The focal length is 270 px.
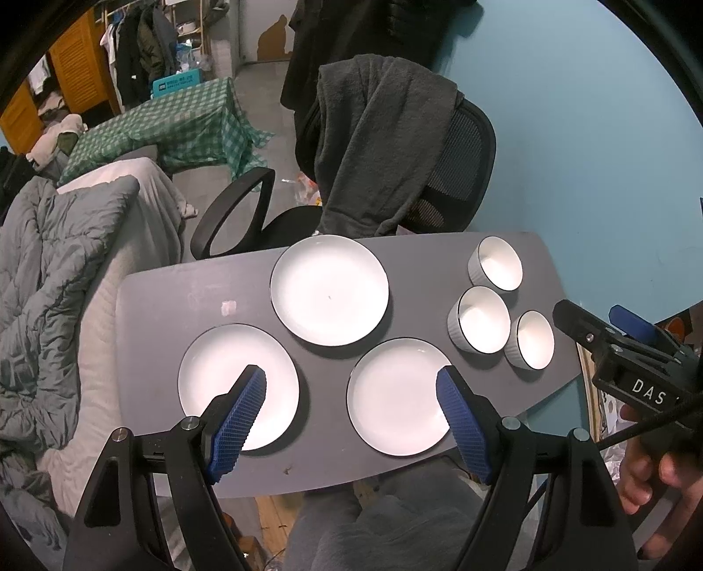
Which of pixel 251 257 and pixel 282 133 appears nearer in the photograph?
pixel 251 257

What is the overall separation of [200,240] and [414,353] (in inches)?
17.58

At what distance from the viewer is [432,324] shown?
421 mm

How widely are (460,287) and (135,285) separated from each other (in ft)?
1.87

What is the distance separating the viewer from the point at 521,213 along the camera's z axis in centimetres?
60.2

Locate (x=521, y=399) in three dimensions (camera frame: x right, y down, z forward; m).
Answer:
(0.320, 0.192, 0.399)

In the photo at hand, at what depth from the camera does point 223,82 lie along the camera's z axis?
3.392 ft

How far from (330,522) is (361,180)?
2.197ft

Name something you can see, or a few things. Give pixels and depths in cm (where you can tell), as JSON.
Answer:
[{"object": "blue wall", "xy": [571, 132]}, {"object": "grey table", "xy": [176, 302], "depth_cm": 35.9}, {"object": "black office chair", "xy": [447, 176], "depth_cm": 51.7}, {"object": "dark grey garment", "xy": [378, 139], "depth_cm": 49.1}, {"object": "grey duvet", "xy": [48, 271]}]

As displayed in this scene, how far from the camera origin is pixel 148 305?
0.35 m

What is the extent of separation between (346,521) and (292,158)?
1.56 metres

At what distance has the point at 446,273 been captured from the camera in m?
0.46

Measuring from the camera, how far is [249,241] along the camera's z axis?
2.117ft

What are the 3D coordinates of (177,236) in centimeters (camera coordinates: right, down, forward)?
(-76.6, -26.7, 100.4)

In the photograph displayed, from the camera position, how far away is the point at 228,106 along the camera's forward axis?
40.38 inches

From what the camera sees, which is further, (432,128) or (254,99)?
(254,99)

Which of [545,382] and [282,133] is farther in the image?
[282,133]

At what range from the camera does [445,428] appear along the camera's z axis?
33.9cm
